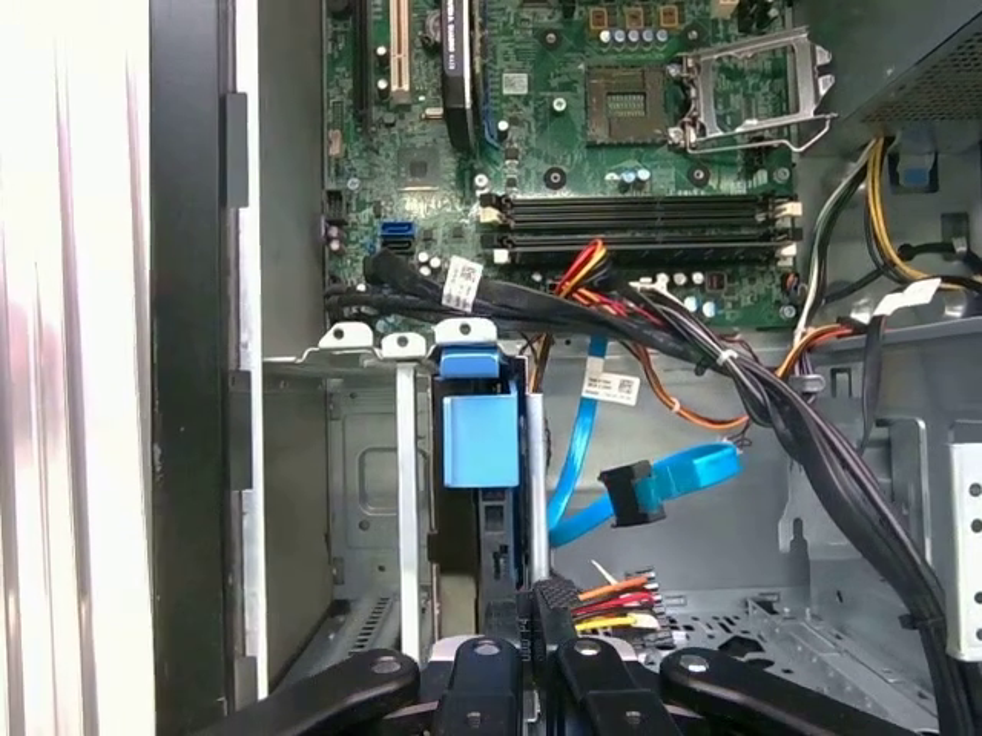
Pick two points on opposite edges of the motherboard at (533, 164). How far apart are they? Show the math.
True span ≈ 24.4 cm
Endpoints: (324, 164), (792, 164)
Span in pixels = 792 - 324 = 468 px
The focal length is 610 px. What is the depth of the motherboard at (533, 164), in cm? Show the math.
Distance from the camera = focal length · true span / span in pixels = 610 · 24.4 / 468 = 31.8 cm
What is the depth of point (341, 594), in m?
0.321
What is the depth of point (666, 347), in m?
0.258
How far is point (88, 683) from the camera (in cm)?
32.8
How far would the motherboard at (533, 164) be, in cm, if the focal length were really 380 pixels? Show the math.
Distance from the camera = focal length · true span / span in pixels = 380 · 24.4 / 468 = 19.8 cm
